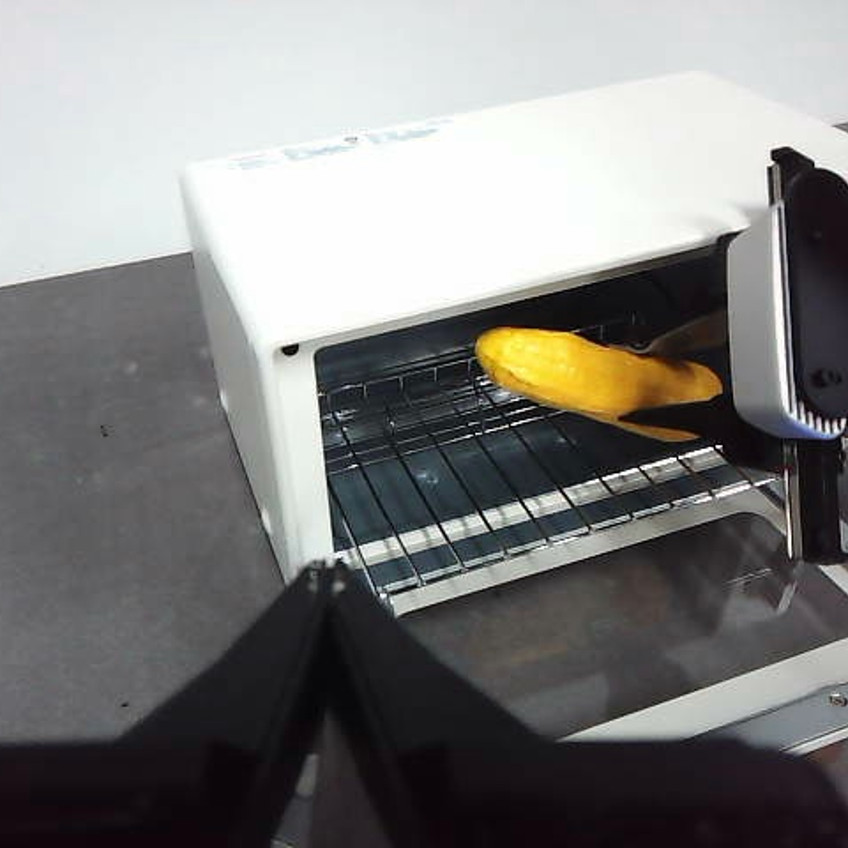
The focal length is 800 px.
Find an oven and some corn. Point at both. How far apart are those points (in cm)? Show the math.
Oven: at (357, 255), depth ≈ 37.1 cm
Corn: at (566, 371), depth ≈ 35.0 cm
Offset in the image plane ≈ 10.6 cm
Depth offset = 37.1 − 35.0 = 2.1 cm
Total distance = √(offset in the image plane² + depth offset²) = √(10.6² + 2.1²) = 10.8 cm
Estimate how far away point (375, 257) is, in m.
0.369
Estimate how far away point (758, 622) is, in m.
0.437
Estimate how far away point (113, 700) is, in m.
0.432
